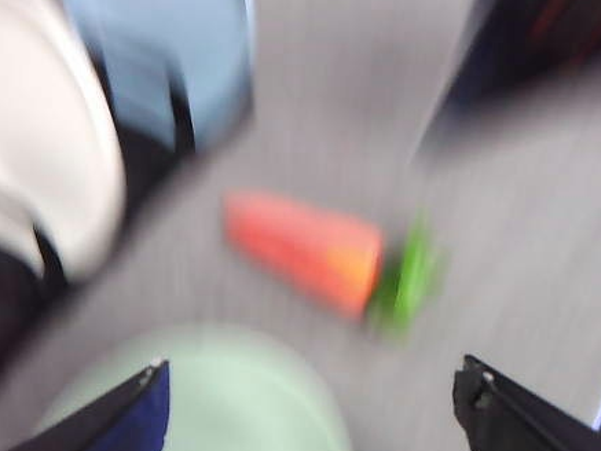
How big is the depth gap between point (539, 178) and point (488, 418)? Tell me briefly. 36.4 centimeters behind.
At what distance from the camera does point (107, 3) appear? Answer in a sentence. Point (107, 3) sits about 52.9 centimeters away.
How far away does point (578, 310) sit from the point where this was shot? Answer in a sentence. The depth is 41.2 centimeters.
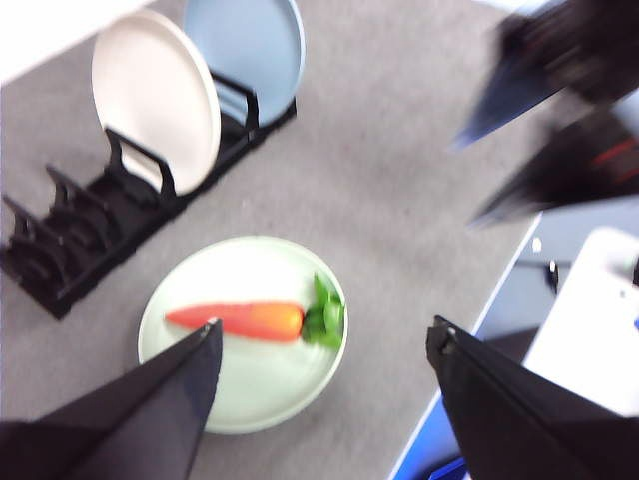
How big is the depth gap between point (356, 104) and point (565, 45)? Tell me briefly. 43.9 centimeters behind.
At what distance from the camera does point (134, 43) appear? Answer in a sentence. Point (134, 43) sits about 51.4 centimeters away.
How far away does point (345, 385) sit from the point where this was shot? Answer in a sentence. The depth is 42.9 centimeters.
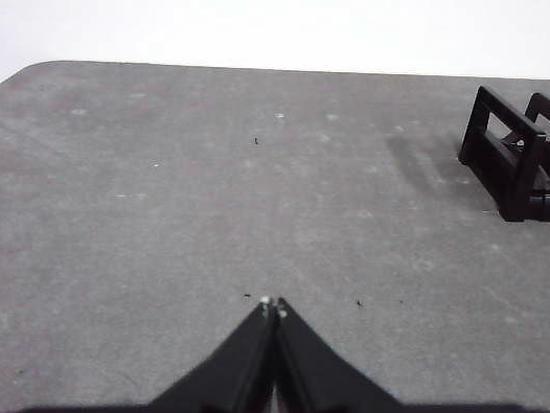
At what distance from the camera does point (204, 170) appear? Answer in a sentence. Point (204, 170) sits about 44.3 centimeters away.
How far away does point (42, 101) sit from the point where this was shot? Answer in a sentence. The depth is 57.0 centimeters.
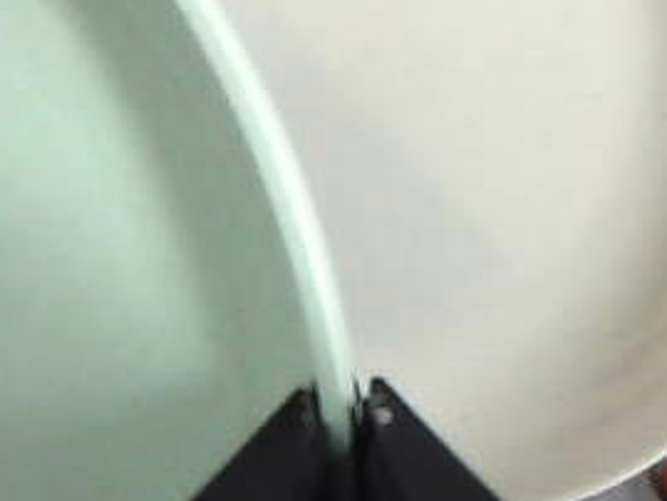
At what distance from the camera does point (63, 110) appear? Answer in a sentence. Point (63, 110) sits about 15.4 centimeters away.
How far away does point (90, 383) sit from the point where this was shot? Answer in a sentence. The depth is 16.3 centimeters.
